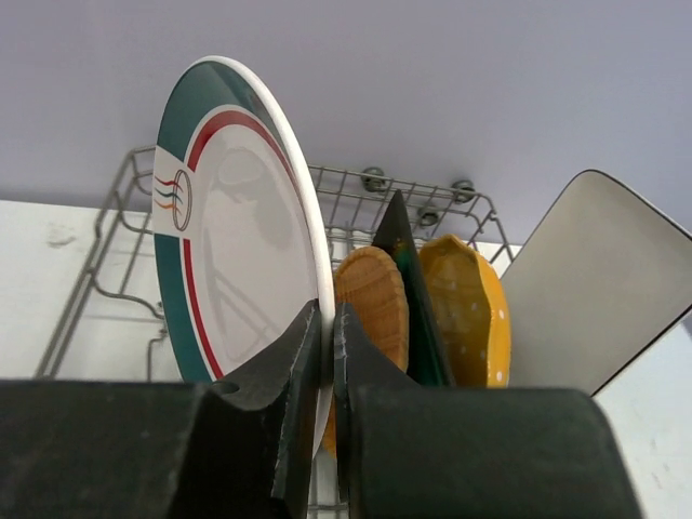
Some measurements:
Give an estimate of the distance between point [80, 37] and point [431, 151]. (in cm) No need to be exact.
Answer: 37 cm.
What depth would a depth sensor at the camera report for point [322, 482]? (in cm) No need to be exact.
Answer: 37 cm.
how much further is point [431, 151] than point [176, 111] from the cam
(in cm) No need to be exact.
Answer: 30 cm.
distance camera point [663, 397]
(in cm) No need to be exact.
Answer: 52 cm.
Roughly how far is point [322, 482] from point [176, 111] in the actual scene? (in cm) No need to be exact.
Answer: 32 cm.
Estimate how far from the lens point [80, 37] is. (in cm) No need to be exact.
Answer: 37 cm.
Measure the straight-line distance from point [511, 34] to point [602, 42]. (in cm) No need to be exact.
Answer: 10 cm.
